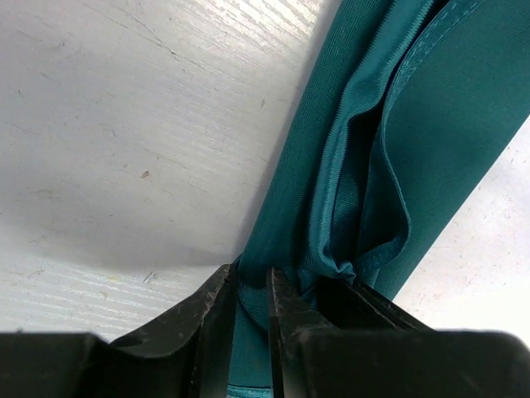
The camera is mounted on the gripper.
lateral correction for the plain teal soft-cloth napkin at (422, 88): right
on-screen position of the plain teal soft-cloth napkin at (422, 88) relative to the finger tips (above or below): above
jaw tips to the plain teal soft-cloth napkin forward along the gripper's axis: 0.035 metres
